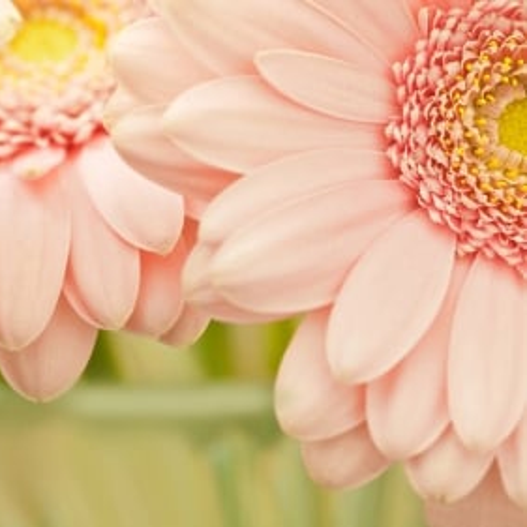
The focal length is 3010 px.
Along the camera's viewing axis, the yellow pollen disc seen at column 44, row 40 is 43.5 cm out.
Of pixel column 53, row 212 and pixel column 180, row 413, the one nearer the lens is pixel column 53, row 212.
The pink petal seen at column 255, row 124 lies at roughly 36.7 cm from the camera.
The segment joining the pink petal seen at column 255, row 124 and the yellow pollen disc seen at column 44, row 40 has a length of 7.5 cm.
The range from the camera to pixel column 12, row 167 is 39.0 cm.
